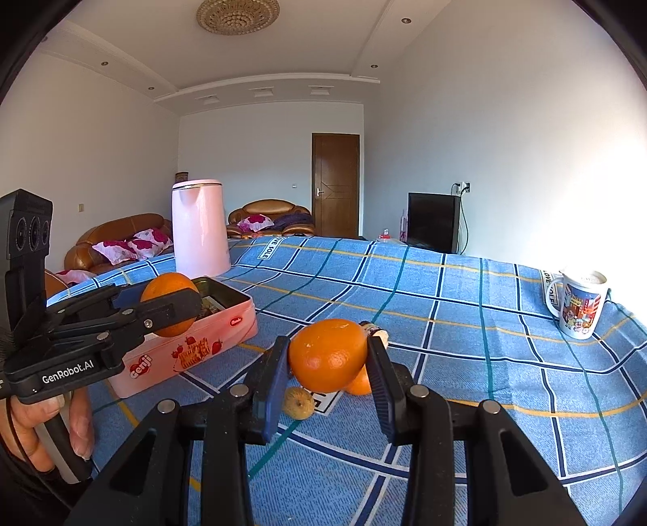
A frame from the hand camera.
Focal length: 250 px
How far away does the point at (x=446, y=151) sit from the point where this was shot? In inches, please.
65.5 in.
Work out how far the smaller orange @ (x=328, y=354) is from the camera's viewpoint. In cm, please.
10.0 cm.
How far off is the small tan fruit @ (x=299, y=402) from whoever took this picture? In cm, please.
17.1 cm.
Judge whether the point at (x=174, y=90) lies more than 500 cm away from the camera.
Nope.
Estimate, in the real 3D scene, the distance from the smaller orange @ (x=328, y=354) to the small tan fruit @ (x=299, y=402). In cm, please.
9.7 cm.
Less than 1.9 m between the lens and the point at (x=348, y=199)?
Nope.
